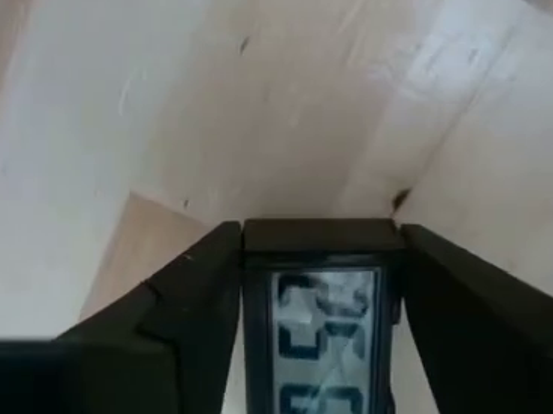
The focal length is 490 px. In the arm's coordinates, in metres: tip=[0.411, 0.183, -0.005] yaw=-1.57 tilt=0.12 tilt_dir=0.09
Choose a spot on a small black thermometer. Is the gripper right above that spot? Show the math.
Small black thermometer: at (323, 300)
Spot straight below the gripper: (322, 243)
Gap right in the picture ≈ -0.001 m
Gap up in the picture ≈ -0.005 m
Picture right, in the arm's axes = (cos(yaw), sin(yaw)) = (cos(-1.57), sin(-1.57)) = (0.001, -1.000)
Picture up, in the arm's axes = (-sin(yaw), cos(yaw)) = (1.000, 0.001)
Move = gap right × picture right + gap up × picture up = -0.001 × (0.001, -1.000) + (-0.005) × (1.000, 0.001) = (-0.005, 0.001) m
Goal = tip + move = (0.411, 0.183) + (-0.005, 0.001) = (0.406, 0.184) m
Length of the move = √((-0.005)² + 0.001²) = 0.005 m
Lined up (within 0.02 m)? 0.005 < 0.02, so yes
